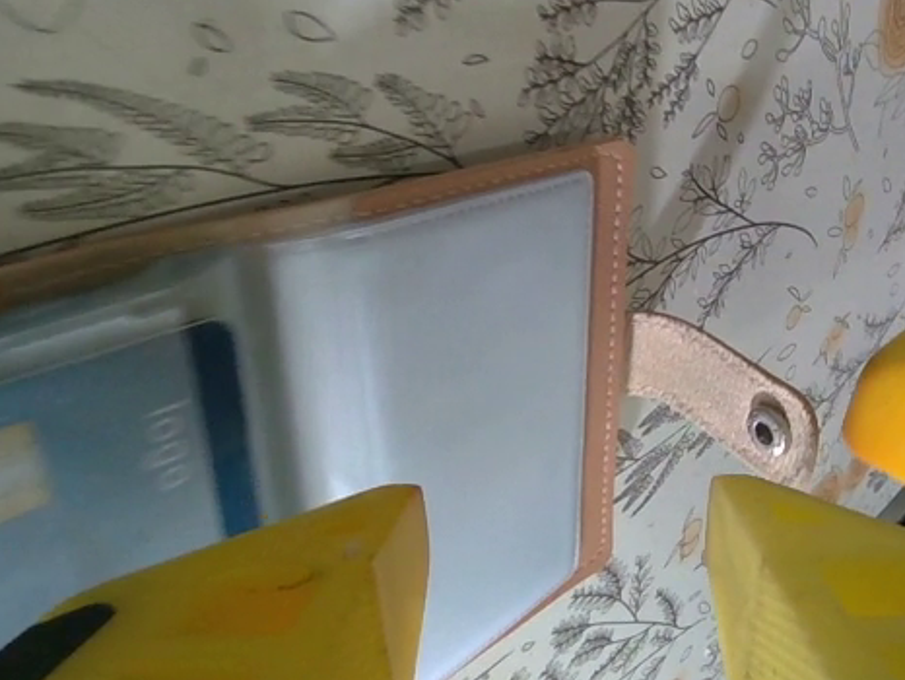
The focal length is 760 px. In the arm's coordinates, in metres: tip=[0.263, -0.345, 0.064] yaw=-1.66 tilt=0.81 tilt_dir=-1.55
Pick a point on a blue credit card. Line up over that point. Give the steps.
Blue credit card: at (63, 457)
Spot straight below the gripper: (396, 404)
Error right in the picture ≈ -0.043 m
Error up in the picture ≈ 0.014 m (as if seen from straight overhead; perspective puts the point's pixel below the landing spot)
Picture right, in the arm's axes = (cos(yaw), sin(yaw)) = (cos(-1.66), sin(-1.66)) = (-0.089, -0.996)
Picture up, in the arm's axes = (-sin(yaw), cos(yaw)) = (0.996, -0.089)
Move = error right × picture right + error up × picture up = -0.043 × (-0.089, -0.996) + 0.014 × (0.996, -0.089) = (0.018, 0.042) m
Goal = tip + move = (0.263, -0.345) + (0.018, 0.042) = (0.281, -0.303) m
Distance to move = √(0.018² + 0.042²) = 0.046 m
Lined up before the move (within 0.02 m)? 0.046 ≥ 0.02, so no
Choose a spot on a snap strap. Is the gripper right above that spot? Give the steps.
Snap strap: at (727, 399)
Spot straight below the gripper: (396, 404)
Error right in the picture ≈ 0.064 m
Error up in the picture ≈ -0.021 m
Picture right, in the arm's axes = (cos(yaw), sin(yaw)) = (cos(-1.66), sin(-1.66)) = (-0.089, -0.996)
Picture up, in the arm's axes = (-sin(yaw), cos(yaw)) = (0.996, -0.089)
Move = error right × picture right + error up × picture up = 0.064 × (-0.089, -0.996) + (-0.021) × (0.996, -0.089) = (-0.027, -0.062) m
Goal = tip + move = (0.263, -0.345) + (-0.027, -0.062) = (0.236, -0.407) m
Distance to move = √((-0.027)² + (-0.062)²) = 0.068 m
Lined up (within 0.02 m)? 0.068 ≥ 0.02, so no
